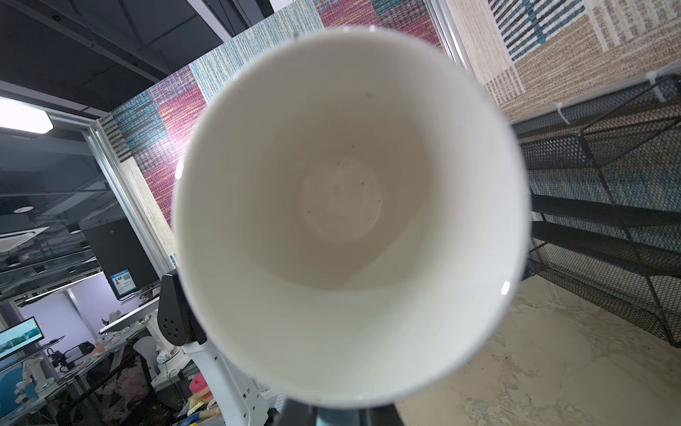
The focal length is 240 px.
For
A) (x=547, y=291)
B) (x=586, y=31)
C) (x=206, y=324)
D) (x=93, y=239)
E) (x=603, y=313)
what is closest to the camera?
(x=206, y=324)

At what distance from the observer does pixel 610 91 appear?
1.132 feet

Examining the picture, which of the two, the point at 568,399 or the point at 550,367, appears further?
the point at 550,367

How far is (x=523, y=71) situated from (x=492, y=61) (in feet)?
0.291

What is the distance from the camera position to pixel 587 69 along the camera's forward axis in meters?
0.398

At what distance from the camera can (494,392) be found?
0.446 meters

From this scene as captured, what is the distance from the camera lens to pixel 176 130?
70.9 cm

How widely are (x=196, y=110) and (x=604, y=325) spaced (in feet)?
3.513

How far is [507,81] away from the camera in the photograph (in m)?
0.556

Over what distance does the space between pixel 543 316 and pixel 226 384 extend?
2.204 feet

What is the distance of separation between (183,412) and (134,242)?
604 millimetres

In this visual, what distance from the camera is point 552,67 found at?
1.471 ft

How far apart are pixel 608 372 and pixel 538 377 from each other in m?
0.097

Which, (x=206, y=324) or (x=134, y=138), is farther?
(x=134, y=138)

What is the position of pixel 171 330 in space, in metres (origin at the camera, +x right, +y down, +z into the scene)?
(-0.265, 0.179, 0.385)

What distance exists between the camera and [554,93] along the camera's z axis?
1.533 feet

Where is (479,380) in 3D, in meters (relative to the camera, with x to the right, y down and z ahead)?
(0.287, 0.317, 0.479)

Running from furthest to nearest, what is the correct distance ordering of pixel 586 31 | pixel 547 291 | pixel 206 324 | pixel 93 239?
pixel 93 239, pixel 547 291, pixel 586 31, pixel 206 324

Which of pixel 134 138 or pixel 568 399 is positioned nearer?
pixel 568 399

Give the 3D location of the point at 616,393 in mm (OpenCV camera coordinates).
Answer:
(425, 259, 363)

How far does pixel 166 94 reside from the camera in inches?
27.50

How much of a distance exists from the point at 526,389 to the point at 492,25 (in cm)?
68.6

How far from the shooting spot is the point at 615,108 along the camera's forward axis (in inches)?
13.73
